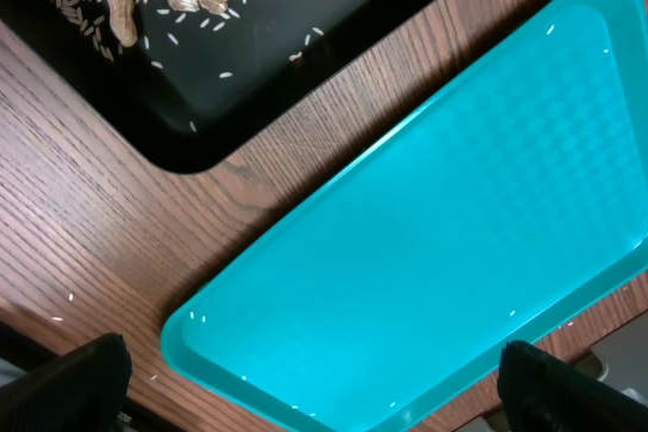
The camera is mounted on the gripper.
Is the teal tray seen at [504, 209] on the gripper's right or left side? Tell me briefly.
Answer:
Right, judging by the image.
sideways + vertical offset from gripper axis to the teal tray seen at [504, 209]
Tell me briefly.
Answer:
The gripper should go 15.5 centimetres right and 6.3 centimetres down.
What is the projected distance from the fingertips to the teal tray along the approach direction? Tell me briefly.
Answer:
About 22.0 centimetres along the axis.
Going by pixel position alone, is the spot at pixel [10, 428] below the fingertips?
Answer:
Yes.
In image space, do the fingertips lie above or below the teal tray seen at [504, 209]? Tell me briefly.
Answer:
The fingertips appear below the teal tray seen at [504, 209] in the frame.
